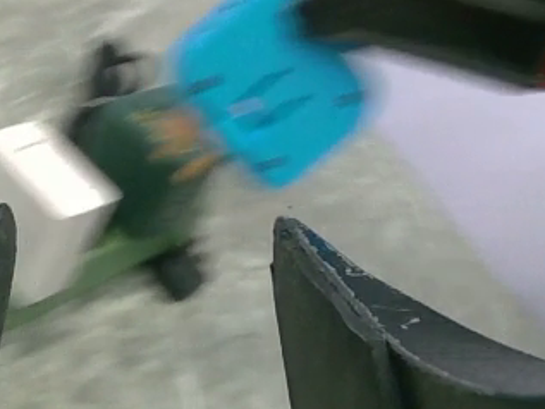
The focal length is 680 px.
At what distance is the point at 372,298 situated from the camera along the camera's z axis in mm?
101

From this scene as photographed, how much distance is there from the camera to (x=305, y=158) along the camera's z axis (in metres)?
0.24

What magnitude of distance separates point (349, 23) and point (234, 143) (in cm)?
5.4

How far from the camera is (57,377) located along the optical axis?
1.070 ft

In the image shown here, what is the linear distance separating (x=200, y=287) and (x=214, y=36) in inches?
10.02

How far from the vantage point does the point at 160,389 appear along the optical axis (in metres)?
0.37

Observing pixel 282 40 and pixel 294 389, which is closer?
pixel 294 389

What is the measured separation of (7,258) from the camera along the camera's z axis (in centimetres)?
13.7

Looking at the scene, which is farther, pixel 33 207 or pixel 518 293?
pixel 518 293

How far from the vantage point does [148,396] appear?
0.36 m

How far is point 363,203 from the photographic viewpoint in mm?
674

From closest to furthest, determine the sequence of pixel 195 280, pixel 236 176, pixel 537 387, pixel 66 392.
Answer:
pixel 537 387, pixel 66 392, pixel 195 280, pixel 236 176

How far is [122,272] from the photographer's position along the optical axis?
0.40 meters

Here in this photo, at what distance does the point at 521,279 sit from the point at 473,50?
61.5 cm

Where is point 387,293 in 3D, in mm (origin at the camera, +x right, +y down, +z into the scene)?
(17, 13, 105)

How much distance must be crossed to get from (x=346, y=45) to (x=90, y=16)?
1.339 feet

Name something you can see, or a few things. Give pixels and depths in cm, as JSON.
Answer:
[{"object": "blue plug", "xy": [272, 76], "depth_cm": 22.0}]

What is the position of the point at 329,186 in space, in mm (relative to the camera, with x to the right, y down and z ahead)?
(51, -18, 650)
